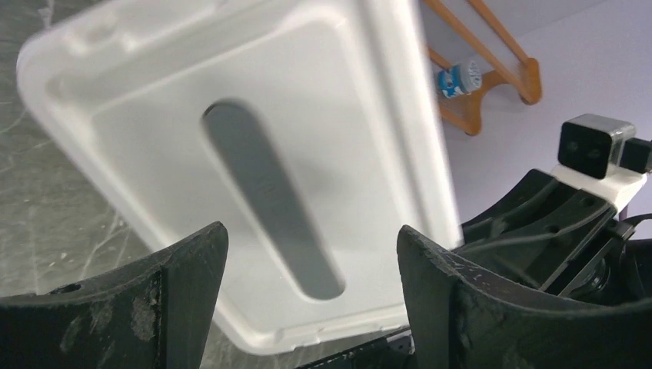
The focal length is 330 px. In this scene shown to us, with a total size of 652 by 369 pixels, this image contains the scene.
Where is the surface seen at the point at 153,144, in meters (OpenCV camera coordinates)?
(-0.108, -0.026, 0.207)

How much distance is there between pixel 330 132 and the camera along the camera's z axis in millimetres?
197

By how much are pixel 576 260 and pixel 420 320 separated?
0.654 feet

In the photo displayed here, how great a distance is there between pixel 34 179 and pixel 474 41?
0.64 metres

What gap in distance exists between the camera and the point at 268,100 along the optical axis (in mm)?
189

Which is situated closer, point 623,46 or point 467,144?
point 623,46

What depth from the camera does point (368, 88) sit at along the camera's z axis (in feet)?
0.59

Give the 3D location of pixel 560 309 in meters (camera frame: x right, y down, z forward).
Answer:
(0.041, 0.022, 0.058)

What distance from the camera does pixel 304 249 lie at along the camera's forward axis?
0.24m

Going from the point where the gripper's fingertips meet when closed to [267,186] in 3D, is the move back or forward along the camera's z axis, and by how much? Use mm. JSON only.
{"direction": "forward", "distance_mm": 68}

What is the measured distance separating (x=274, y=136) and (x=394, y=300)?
0.515 feet

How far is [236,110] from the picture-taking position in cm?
19.3

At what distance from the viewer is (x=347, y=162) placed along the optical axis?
0.674 ft

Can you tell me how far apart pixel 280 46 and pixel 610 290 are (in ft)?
1.03

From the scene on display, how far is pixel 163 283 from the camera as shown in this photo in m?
0.09

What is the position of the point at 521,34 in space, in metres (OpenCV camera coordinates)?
(0.478, -0.370, 0.798)

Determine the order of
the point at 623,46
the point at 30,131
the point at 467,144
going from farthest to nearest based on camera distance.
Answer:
1. the point at 467,144
2. the point at 623,46
3. the point at 30,131

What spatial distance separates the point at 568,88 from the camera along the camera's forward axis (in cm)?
73.4

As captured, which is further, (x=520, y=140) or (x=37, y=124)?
(x=520, y=140)

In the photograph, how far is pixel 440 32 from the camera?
0.65 meters

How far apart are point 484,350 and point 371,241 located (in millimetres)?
163

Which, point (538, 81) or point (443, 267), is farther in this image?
point (538, 81)

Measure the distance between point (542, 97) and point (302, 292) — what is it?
0.79m

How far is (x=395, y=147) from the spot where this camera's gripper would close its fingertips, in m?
0.08

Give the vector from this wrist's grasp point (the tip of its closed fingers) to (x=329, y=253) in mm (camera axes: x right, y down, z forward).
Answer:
(9, 30, 88)

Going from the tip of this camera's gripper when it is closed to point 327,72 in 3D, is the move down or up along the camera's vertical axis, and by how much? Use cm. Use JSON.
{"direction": "up", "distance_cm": 7.9}

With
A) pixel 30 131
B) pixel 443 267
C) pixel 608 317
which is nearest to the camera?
pixel 608 317
